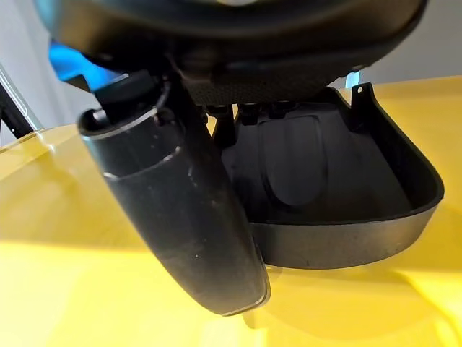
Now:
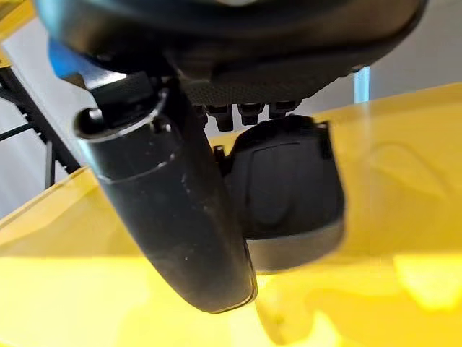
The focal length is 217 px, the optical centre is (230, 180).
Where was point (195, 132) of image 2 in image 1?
on the gripper
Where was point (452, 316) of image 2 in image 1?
out of view
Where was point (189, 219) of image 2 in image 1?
on the gripper
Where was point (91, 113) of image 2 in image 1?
on the gripper
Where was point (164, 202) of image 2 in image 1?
on the gripper
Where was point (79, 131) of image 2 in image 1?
on the gripper
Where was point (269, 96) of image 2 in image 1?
on the gripper
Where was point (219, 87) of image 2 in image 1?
on the gripper
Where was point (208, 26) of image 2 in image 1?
on the gripper
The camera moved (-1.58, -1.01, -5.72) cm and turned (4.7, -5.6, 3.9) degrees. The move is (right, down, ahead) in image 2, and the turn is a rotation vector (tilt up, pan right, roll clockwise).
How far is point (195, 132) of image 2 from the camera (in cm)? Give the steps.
Same point in image 1: it moves with the camera, so can't triangulate
Depth ≈ 6.3 cm
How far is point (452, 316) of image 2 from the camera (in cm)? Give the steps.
Same point in image 1: out of view, so can't triangulate
Depth ≈ 11.7 cm
